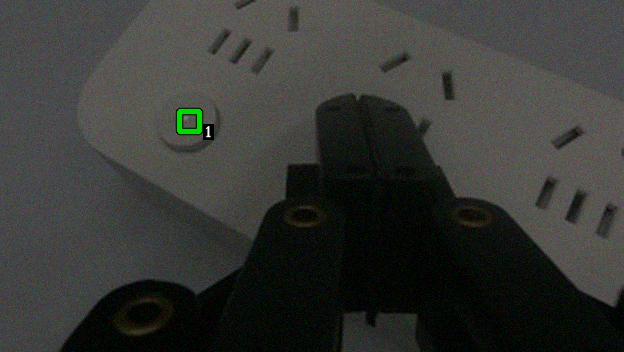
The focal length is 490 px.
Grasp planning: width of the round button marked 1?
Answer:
around 1.5cm
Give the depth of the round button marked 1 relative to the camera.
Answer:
around 11.9cm
